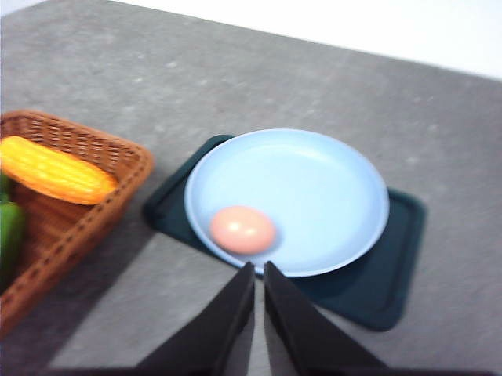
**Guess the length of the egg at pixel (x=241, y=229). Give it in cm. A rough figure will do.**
About 6 cm

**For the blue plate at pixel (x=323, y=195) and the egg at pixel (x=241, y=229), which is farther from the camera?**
The blue plate

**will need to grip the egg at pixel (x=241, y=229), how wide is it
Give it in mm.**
About 41 mm

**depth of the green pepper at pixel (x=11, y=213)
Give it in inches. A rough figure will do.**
About 12 in

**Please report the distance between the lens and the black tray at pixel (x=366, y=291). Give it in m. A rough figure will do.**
About 0.31 m

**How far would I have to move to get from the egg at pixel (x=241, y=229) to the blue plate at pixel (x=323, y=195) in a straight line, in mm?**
About 117 mm

